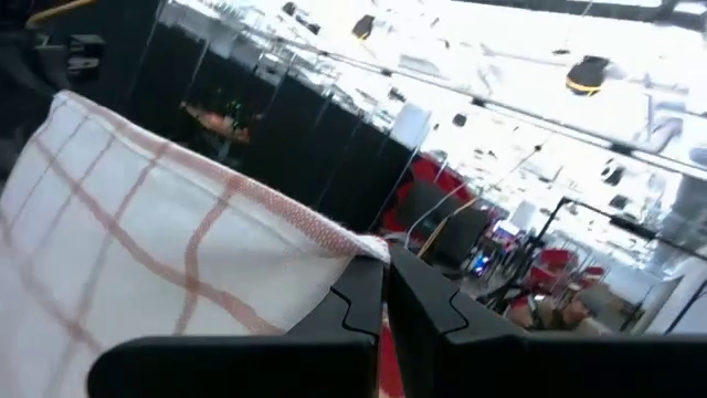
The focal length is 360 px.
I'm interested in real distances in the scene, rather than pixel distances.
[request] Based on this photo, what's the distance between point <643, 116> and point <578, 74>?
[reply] 2.1 feet.
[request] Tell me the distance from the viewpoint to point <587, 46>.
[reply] 8.4 feet.
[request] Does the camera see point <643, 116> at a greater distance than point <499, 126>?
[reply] No.
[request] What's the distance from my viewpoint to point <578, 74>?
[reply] 9.5 feet.
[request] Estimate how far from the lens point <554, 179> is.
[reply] 11.2 feet.
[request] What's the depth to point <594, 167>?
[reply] 10.9 feet.
